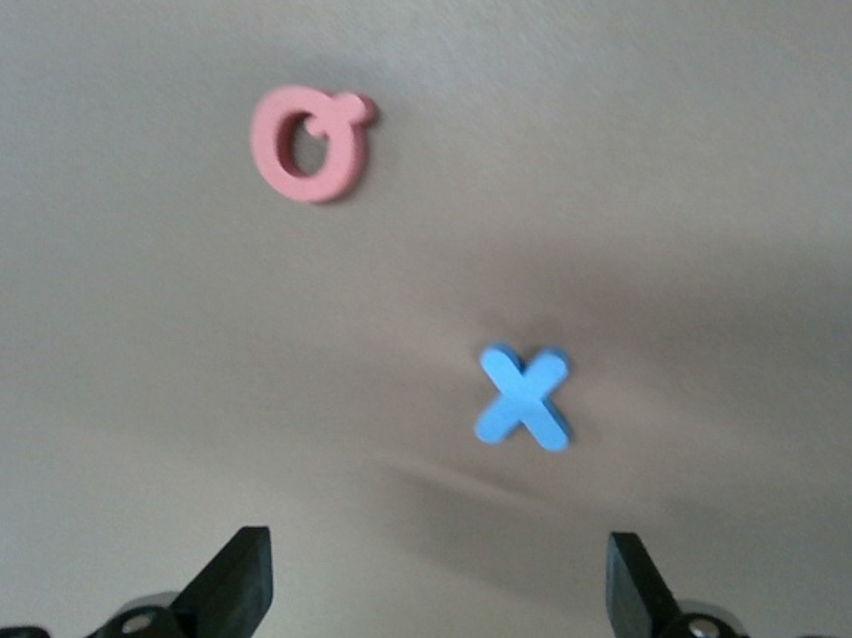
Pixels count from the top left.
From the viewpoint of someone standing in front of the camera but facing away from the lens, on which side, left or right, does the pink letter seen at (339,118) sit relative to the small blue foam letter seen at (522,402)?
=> left
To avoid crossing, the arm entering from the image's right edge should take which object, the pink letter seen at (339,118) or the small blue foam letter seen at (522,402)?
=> the small blue foam letter
